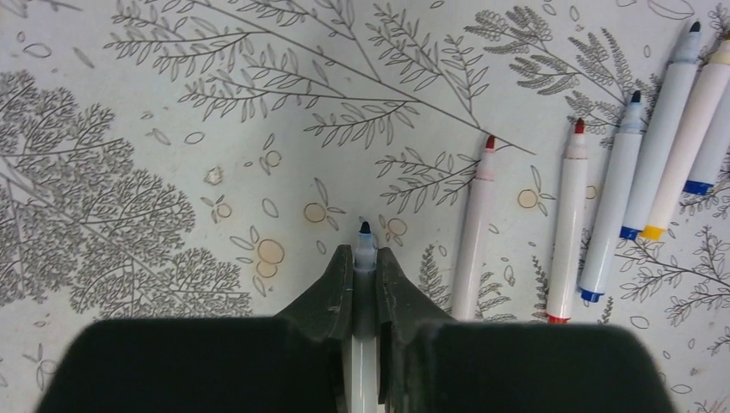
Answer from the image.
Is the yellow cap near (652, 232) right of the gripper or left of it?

Right

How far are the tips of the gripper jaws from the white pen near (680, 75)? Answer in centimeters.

14.1 centimeters

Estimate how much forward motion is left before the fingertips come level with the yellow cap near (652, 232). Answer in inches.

0.4 inches

